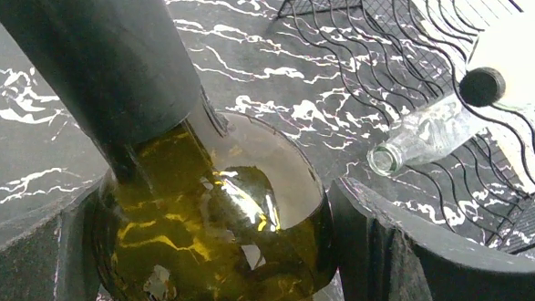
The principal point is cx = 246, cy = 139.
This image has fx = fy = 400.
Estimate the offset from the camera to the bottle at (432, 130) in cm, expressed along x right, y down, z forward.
(18.7, -0.8, 39.6)
